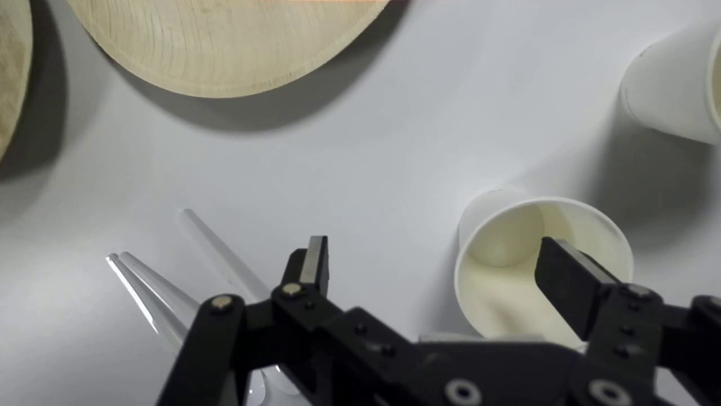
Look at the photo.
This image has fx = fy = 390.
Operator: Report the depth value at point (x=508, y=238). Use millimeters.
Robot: Approx. 263mm
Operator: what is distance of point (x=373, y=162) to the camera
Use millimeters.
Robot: Approx. 267mm
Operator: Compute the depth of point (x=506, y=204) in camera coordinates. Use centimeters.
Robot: Approx. 18.8cm
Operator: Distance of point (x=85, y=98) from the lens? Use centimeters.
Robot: Approx. 28.7cm
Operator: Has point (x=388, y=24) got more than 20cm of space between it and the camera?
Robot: Yes
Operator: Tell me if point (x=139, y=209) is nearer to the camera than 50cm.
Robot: Yes
